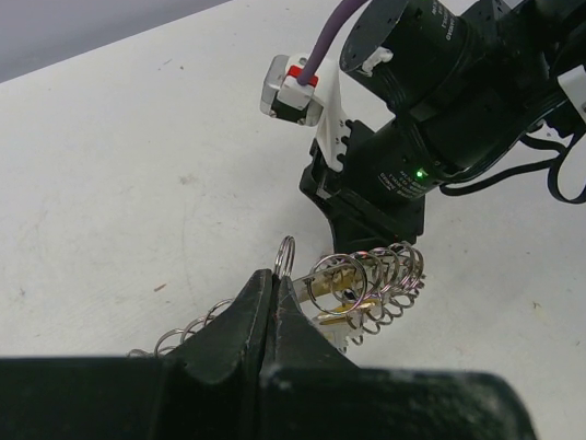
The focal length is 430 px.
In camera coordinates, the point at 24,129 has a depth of 0.49 meters.
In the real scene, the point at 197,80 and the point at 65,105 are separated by 0.16 meters, point to point.
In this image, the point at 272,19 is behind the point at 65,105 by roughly 0.13 meters.
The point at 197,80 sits 0.56 meters from the camera.
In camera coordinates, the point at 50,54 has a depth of 0.56 meters.
